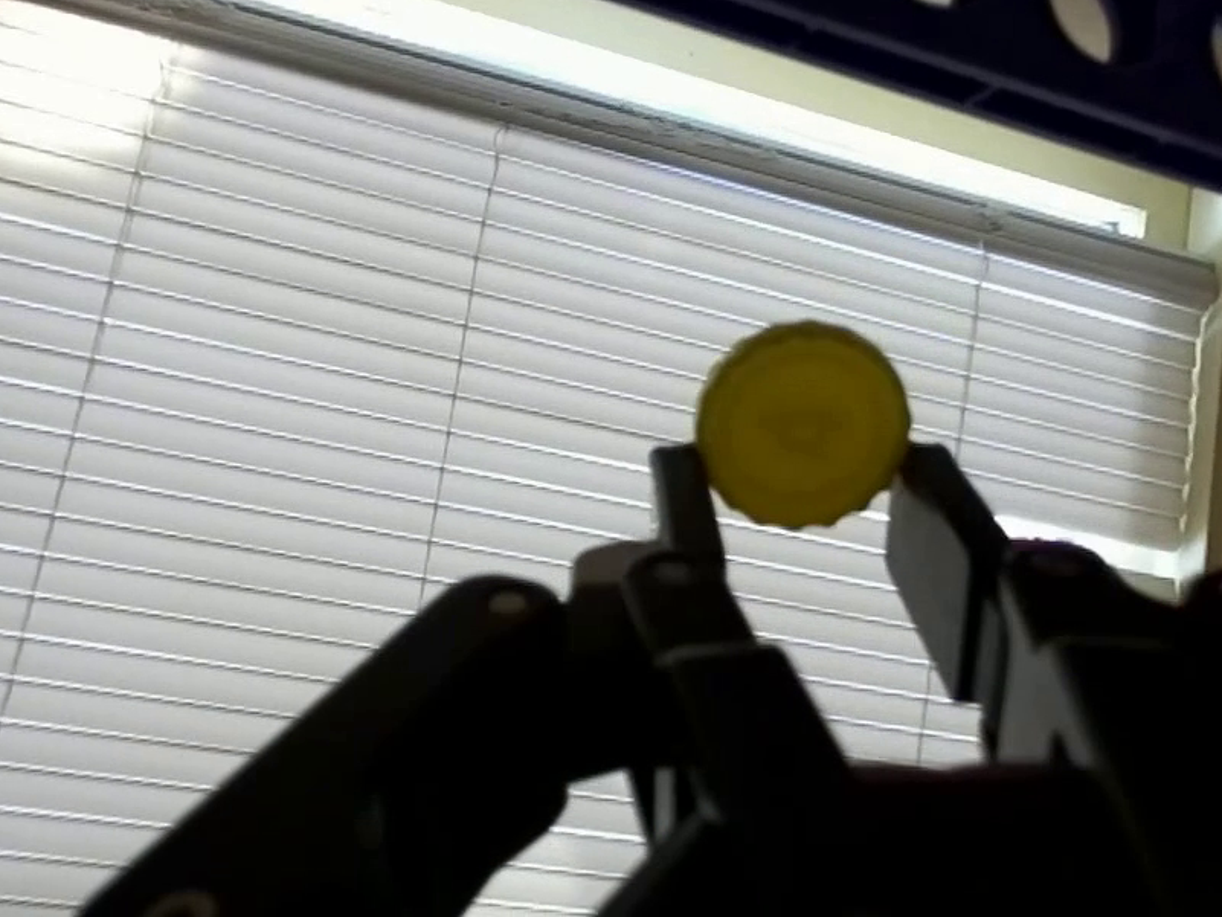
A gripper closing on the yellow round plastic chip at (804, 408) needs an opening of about 3 centimetres.
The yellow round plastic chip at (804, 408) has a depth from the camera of 16 centimetres.
